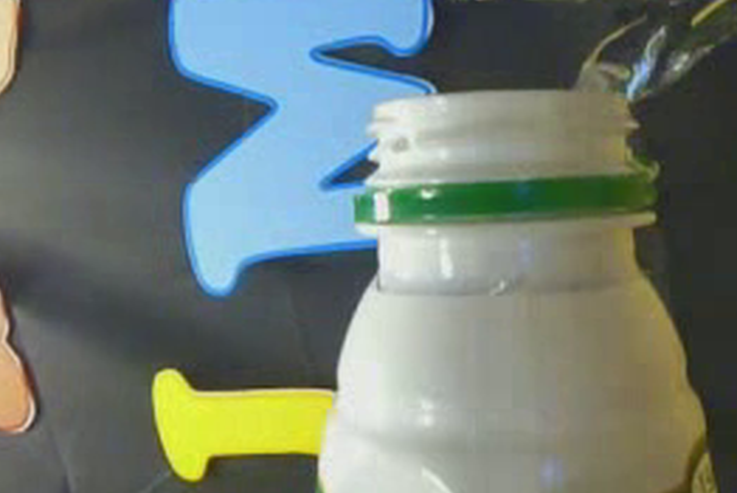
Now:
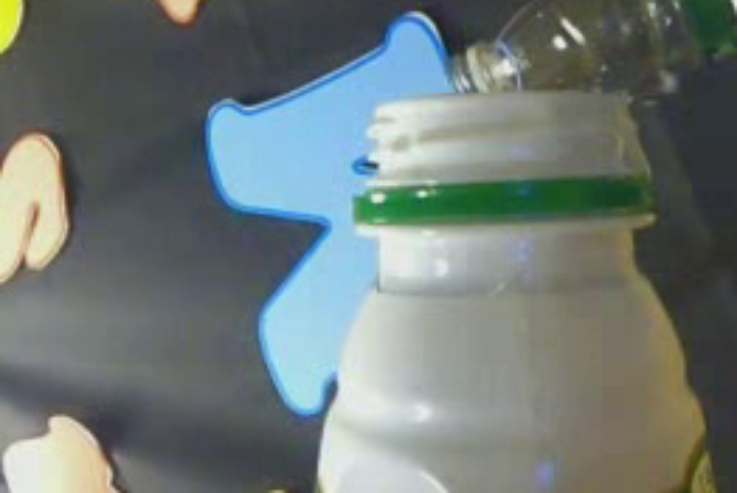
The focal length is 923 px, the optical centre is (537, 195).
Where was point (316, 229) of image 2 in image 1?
[263, 109]
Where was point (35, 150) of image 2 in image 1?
out of view
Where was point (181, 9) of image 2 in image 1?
out of view
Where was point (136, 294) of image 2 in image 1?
[70, 149]
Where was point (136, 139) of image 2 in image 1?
out of view
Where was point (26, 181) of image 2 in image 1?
out of view
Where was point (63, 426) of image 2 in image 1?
out of view
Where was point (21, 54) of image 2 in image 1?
out of view
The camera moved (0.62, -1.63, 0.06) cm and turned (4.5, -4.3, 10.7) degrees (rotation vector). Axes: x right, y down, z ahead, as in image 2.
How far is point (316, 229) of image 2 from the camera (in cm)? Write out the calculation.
Same point in image 1: (263, 109)
Lens distortion: too large to triangulate
Depth ≈ 89.9 cm
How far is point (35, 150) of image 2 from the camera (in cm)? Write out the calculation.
Same point in image 1: out of view, so can't triangulate
Depth ≈ 105.7 cm
